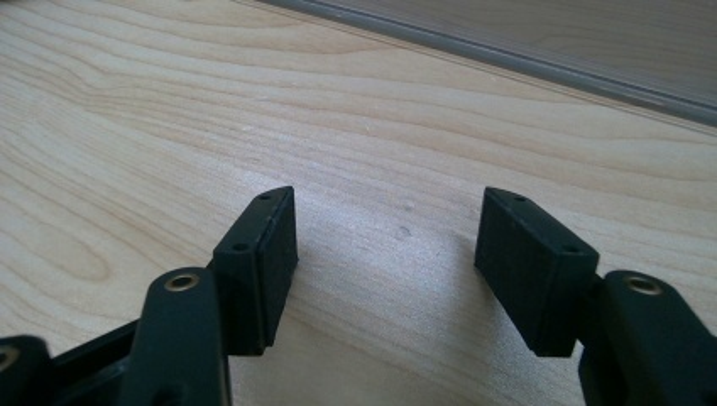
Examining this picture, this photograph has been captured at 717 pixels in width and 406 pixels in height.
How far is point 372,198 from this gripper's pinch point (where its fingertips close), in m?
0.014

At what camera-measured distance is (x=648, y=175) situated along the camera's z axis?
0.130 m

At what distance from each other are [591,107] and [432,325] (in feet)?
0.360

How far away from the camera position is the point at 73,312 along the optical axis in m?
0.104

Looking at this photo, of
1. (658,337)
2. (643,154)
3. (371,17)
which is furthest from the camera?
(371,17)

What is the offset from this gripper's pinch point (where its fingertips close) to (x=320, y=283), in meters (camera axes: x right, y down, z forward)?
(-0.020, 0.017, -0.004)

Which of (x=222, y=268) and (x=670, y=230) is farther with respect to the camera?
(x=670, y=230)

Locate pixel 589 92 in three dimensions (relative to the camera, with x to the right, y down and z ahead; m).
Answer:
(0.094, -0.045, 0.148)

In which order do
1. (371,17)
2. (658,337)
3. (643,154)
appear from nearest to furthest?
(658,337) < (643,154) < (371,17)

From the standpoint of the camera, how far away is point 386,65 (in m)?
0.154

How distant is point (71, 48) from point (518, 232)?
190 millimetres

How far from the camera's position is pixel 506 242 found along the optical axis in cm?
8.1

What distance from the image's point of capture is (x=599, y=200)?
4.89 inches

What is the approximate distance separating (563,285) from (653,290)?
1.3cm

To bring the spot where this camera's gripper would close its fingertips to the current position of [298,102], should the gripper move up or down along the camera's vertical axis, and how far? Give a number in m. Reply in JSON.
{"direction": "up", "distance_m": 0.045}

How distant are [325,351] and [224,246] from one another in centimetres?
4.7

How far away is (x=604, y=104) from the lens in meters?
0.146

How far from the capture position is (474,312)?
0.105 meters

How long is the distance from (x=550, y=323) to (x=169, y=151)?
0.127 meters

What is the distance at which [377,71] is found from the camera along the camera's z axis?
0.497 feet

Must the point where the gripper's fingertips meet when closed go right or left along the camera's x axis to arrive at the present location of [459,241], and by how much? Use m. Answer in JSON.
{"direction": "right", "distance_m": 0.023}

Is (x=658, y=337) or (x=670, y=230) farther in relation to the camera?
(x=670, y=230)

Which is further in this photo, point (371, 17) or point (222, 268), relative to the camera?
point (371, 17)

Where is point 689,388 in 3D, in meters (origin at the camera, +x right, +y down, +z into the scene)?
(0.040, 0.023, 0.045)

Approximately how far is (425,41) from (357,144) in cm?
6.4

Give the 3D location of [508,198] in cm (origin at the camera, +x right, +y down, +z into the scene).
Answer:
(3.5, -0.1, 8.7)

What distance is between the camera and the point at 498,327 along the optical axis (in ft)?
0.337
